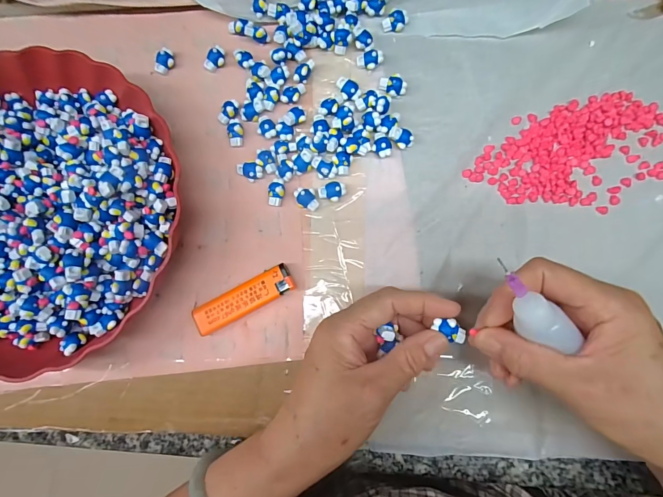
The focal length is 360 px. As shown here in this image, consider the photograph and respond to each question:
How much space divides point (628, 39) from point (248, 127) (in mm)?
326

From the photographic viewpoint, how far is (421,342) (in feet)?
0.709

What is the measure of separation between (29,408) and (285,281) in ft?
0.781

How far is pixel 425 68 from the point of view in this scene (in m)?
0.301

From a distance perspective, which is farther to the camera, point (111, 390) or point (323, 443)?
point (111, 390)

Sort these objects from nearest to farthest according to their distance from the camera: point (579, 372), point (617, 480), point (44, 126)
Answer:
1. point (579, 372)
2. point (617, 480)
3. point (44, 126)

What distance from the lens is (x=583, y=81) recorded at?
28.9 centimetres

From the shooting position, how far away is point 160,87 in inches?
12.50

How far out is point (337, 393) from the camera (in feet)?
0.654

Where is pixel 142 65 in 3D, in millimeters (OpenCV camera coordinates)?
(-172, -167, 323)

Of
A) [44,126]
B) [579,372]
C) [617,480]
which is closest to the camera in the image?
[579,372]

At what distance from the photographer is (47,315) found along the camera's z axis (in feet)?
0.869

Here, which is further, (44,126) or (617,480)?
(44,126)

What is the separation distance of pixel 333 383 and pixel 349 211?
0.138m

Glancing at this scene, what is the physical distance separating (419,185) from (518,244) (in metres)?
0.089

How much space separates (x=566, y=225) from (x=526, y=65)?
0.134 metres

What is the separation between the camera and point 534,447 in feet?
0.840

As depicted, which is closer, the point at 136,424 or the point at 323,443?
the point at 323,443

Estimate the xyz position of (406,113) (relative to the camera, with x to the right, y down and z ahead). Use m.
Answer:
(0.062, -0.112, 0.296)

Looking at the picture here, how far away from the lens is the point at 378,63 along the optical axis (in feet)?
0.974

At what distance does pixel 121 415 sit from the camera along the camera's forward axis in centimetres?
28.1

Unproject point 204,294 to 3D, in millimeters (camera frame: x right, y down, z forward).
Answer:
(-103, 37, 289)

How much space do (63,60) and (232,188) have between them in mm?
163
